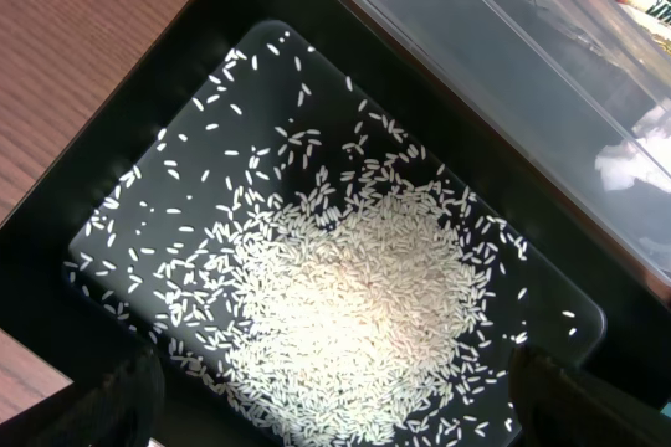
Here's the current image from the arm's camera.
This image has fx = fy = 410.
To grasp the black tray located at column 68, row 333, the jaws have to slide left.
Along the gripper's pointing direction, the black tray located at column 68, row 333 lies ahead of the fingertips by 8 cm.
